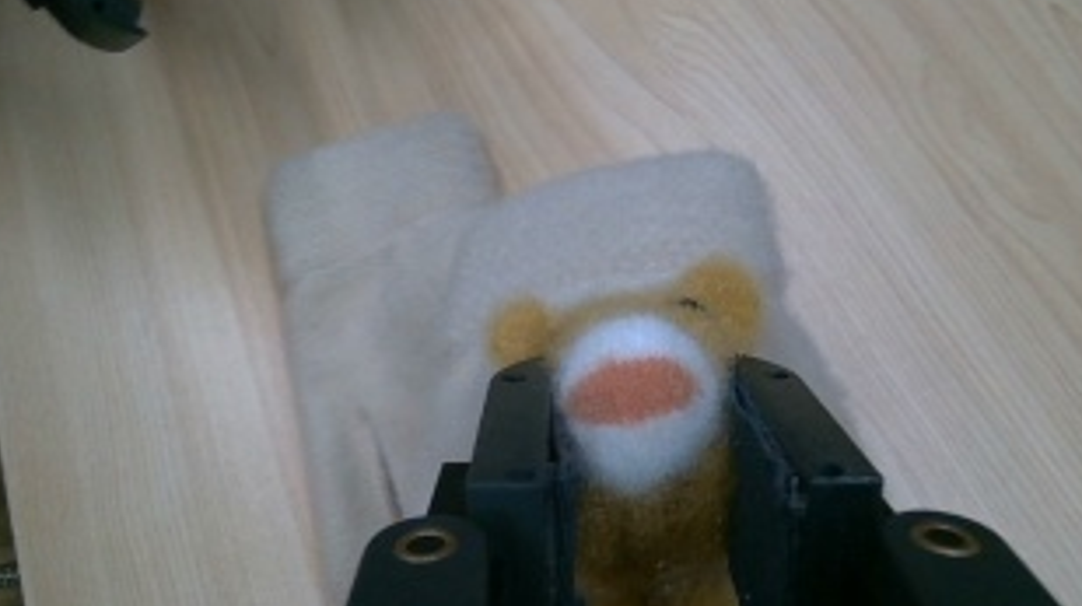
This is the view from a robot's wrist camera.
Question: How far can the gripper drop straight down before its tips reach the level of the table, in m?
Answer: 0.123 m

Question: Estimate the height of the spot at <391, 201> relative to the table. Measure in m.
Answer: 0.018 m

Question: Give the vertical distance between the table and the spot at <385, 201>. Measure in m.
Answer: 0.017 m

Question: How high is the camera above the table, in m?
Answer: 0.231 m

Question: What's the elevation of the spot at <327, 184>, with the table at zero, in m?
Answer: 0.015 m

